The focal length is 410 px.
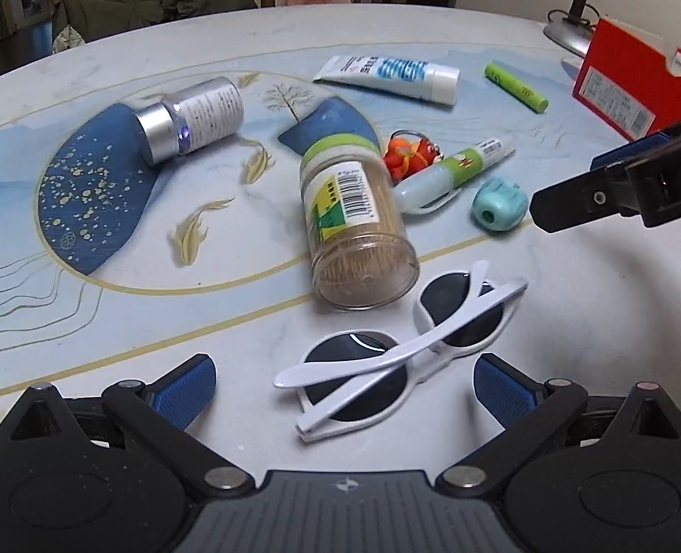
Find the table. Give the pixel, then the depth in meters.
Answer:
(567, 360), 0.180 meters

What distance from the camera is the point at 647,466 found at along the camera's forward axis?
51mm

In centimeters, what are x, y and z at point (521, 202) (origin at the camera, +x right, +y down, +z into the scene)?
(10.7, -4.3, 22.2)

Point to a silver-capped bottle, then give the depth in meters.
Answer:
[190,118], 0.228 meters

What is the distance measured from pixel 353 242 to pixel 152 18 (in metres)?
1.17

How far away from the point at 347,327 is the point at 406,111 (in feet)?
0.69

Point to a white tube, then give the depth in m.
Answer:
[393,75], 0.312 m

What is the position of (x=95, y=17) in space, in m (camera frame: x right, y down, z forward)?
(-0.681, -0.706, 0.802)

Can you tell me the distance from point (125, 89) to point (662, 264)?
47.9 cm

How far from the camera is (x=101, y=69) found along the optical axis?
348 mm

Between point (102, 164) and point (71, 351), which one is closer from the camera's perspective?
point (71, 351)

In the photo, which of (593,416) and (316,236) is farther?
(316,236)

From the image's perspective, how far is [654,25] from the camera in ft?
1.84

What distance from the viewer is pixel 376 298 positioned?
18.3cm

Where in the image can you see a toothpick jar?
(353,219)

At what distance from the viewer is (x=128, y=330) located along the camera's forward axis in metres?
0.17

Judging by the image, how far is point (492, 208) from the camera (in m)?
0.22

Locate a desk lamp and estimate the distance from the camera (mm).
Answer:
(581,2), 541 mm

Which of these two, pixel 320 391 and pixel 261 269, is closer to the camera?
pixel 320 391

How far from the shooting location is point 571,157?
304 millimetres

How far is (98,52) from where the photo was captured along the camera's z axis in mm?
381

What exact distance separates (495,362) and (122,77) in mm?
410

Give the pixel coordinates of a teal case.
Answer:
(499,203)
